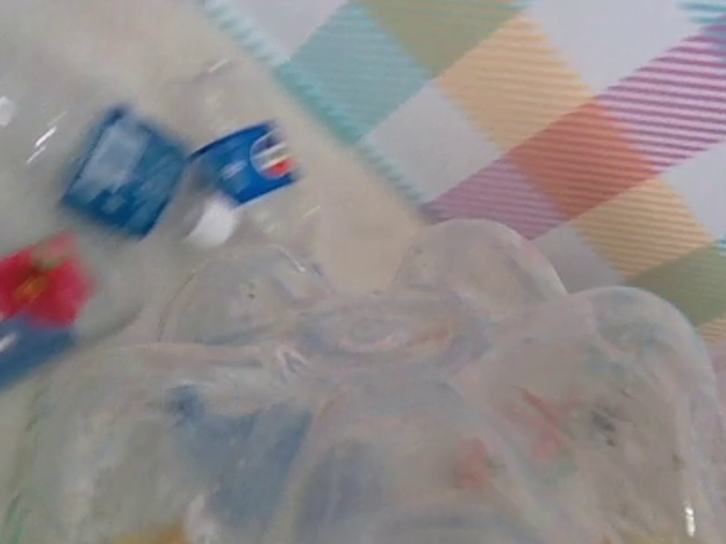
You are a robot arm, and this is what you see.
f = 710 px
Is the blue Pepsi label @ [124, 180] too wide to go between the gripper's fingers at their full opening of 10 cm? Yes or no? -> No.
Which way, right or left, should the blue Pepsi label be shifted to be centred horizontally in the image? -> Right.
